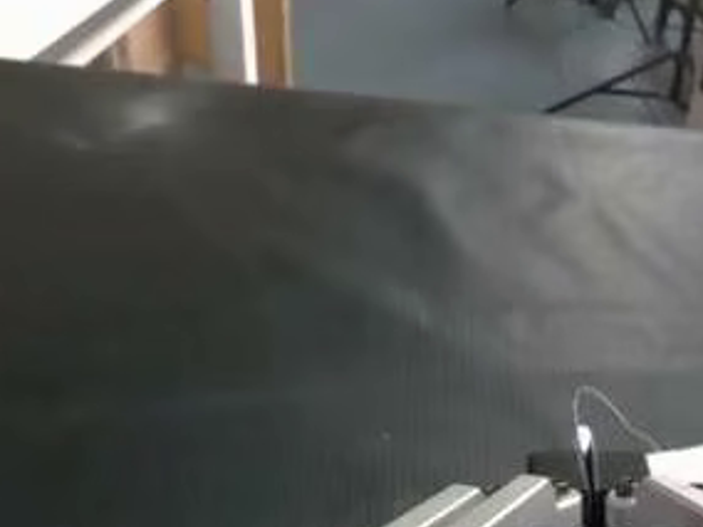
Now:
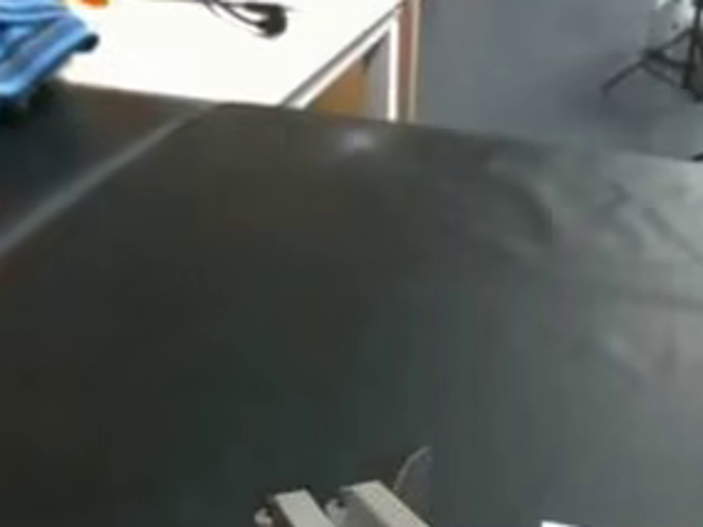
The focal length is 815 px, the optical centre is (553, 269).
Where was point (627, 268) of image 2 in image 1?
[579, 326]
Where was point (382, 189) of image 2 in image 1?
[177, 199]
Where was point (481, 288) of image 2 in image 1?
[335, 393]
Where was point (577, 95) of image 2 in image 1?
[478, 14]
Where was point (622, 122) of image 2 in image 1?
[527, 43]
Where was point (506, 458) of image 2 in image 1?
out of view
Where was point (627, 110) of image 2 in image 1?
[532, 29]
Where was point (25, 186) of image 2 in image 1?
out of view
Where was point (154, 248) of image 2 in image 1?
out of view
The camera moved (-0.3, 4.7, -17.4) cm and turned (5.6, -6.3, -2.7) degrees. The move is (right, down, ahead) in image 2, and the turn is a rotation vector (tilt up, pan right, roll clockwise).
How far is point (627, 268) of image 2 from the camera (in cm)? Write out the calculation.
Same point in image 1: (579, 326)
Lens distortion: small
Without the rotation = (579, 326) rotated by (-5.6, 6.3, 2.7) degrees = (666, 411)
Parallax in y = 411 - 268 = 143 px
Pixels from centre = 411 - 269 = 142 px
Depth = (focal length × move down - pixels from centre × move ahead) / parallax = (815 × 4.7 - 142 × (-17.4)) / 143 = (3830.5 - (-2470.8)) / 143 = 6301.3 / 143 = 44.1 cm
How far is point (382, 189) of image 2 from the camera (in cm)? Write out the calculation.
Same point in image 1: (177, 199)
Lens distortion: small
Without the rotation = (177, 199) rotated by (-5.6, 6.3, 2.7) degrees = (284, 265)
Parallax in x = 284 - 382 = -98 px
Pixels from centre = 284 - 553 = -269 px
Depth = (focal length × move right - pixels from centre × move ahead) / parallax = (815 × (-0.3) - (-269) × (-17.4)) / (-98) = (-244.5 - 4680.6) / (-98) = -4925.1 / (-98) = 50.3 cm
